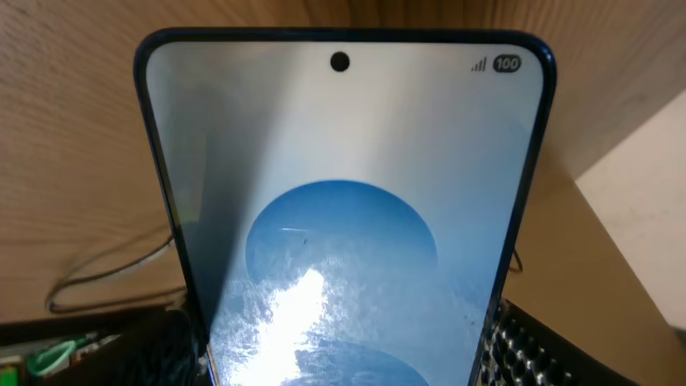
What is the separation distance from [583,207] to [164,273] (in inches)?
35.42

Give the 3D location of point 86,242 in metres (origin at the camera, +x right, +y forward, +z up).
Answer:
(-0.172, 0.229, -0.033)

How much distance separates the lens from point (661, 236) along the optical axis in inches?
23.81

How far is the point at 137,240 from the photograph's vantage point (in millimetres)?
255

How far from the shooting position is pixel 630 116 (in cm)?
42.8

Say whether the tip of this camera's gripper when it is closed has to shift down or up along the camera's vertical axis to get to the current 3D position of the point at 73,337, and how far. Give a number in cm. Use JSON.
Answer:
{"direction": "down", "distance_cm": 13.4}

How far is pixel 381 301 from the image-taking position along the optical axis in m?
0.09

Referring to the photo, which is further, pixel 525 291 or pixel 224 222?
pixel 525 291

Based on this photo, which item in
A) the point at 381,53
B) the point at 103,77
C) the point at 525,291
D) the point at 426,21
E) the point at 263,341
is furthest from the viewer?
the point at 525,291

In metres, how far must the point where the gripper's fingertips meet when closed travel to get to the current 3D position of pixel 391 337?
0.01

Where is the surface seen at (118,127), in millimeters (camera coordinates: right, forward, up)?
(-93, 142, 27)

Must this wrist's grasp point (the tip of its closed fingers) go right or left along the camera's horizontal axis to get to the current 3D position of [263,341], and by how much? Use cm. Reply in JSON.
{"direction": "left", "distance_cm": 2.2}

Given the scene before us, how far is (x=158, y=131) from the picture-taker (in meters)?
0.07

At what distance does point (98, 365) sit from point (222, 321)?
3.5 centimetres

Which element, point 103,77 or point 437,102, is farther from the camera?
point 103,77

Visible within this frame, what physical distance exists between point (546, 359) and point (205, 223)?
80mm

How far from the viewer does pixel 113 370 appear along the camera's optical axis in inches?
2.52

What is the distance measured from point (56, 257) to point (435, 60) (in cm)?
27.9

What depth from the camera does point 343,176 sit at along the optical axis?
7.7 centimetres

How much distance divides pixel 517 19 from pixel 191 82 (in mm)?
162

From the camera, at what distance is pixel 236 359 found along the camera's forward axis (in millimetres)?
101

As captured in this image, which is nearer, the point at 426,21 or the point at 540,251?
the point at 426,21

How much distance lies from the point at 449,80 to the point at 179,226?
2.71 inches

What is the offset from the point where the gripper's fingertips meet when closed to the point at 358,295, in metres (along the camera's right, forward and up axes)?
(0.004, -0.005, 0.007)

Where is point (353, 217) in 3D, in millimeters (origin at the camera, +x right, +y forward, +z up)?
(2, 81, -6)

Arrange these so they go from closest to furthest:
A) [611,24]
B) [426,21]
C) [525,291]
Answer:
[426,21] → [611,24] → [525,291]

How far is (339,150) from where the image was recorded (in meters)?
0.07
